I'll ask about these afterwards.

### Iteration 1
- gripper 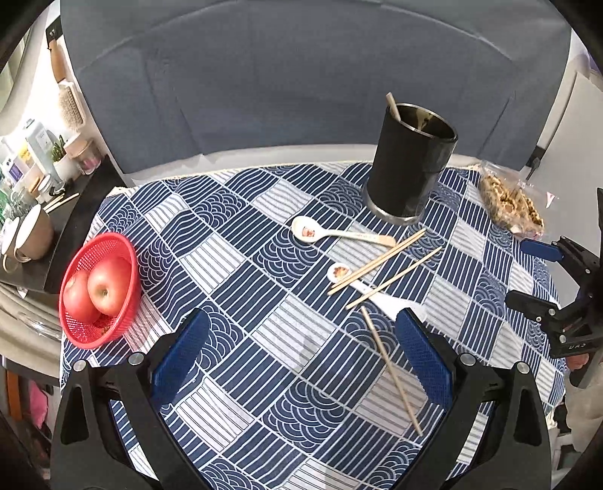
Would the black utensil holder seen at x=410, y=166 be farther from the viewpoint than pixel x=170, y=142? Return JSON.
{"value": false}
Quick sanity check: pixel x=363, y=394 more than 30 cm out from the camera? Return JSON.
{"value": false}

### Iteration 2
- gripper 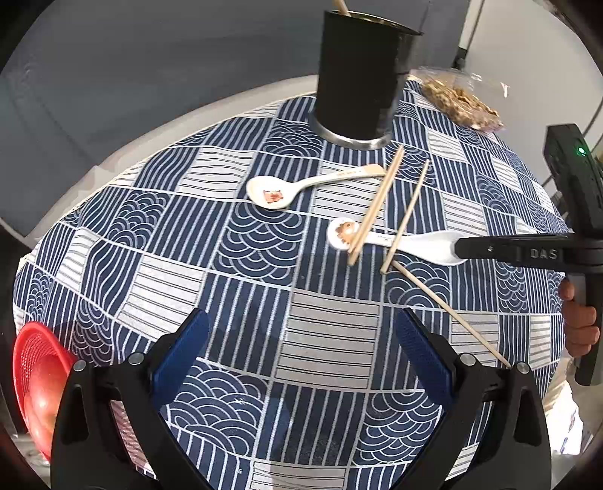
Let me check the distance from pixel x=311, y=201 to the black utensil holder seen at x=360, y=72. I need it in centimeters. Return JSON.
{"value_cm": 14.5}

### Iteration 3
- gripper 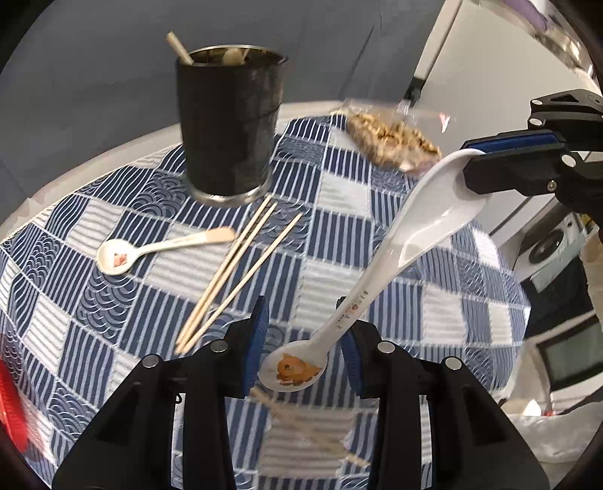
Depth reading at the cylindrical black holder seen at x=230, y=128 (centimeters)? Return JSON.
{"value_cm": 17.6}
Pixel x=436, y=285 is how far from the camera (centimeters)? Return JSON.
{"value_cm": 26.1}
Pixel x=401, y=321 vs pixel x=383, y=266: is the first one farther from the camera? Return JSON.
{"value": true}
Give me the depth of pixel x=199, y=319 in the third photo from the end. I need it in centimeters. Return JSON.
{"value_cm": 9.9}
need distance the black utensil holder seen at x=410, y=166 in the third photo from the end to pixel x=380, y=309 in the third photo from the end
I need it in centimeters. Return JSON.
{"value_cm": 18.6}
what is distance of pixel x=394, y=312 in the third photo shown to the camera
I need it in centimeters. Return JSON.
{"value_cm": 22.9}
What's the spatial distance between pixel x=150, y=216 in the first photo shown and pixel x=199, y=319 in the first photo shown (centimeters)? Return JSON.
{"value_cm": 34.1}
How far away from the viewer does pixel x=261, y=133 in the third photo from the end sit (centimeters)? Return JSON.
{"value_cm": 41.3}
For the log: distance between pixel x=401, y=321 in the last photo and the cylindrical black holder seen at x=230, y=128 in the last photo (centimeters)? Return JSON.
{"value_cm": 25.5}
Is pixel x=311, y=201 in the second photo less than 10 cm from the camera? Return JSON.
{"value": false}
